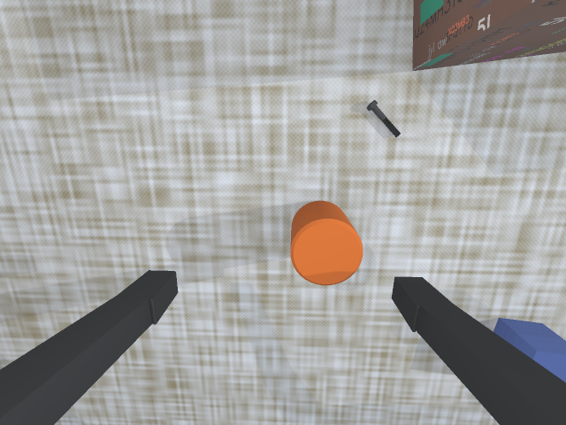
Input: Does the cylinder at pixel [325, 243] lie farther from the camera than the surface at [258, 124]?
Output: No.
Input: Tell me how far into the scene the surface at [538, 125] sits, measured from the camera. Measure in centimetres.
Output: From where the picture was taken, the surface at [538, 125] is about 13.1 cm away.
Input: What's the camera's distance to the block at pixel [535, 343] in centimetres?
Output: The block at pixel [535, 343] is at a depth of 14.0 cm.
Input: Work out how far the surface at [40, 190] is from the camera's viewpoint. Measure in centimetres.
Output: In this image, the depth of the surface at [40, 190] is roughly 15.0 cm.
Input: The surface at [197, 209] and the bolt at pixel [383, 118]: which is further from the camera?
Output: Between the bolt at pixel [383, 118] and the surface at [197, 209], the one that lies farther from the camera is the surface at [197, 209].
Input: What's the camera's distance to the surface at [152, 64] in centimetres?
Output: The picture puts the surface at [152, 64] at a depth of 13.1 cm.
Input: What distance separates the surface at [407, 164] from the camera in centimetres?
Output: The distance between the camera and the surface at [407, 164] comes out to 13.8 cm.
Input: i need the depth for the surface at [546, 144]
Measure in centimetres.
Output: From the viewpoint of this photo, the surface at [546, 144] is 13.3 cm away.
